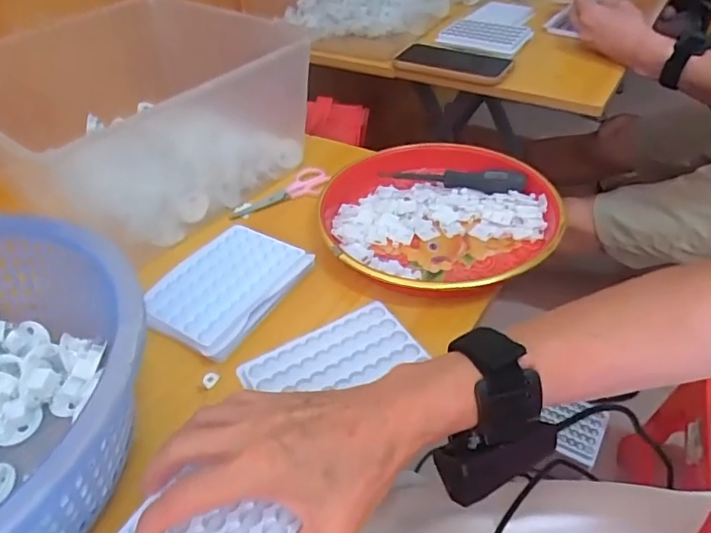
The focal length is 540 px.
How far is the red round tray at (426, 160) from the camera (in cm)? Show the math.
Edge pixels: (317, 214), (565, 213)
True span ≈ 23.1 cm
Span in the image = sqrt((565 - 317)^2 + (214 - 213)^2) = 248 px
Depth = focal length * true span / span in the image = 540 * 23.1 / 248 = 50.3 cm
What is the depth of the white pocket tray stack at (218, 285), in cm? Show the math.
Edge pixels: (268, 235), (172, 338)
True span ≈ 11.7 cm
Span in the image = sqrt((268 - 172)^2 + (338 - 235)^2) = 141 px
Depth = focal length * true span / span in the image = 540 * 11.7 / 141 = 44.8 cm
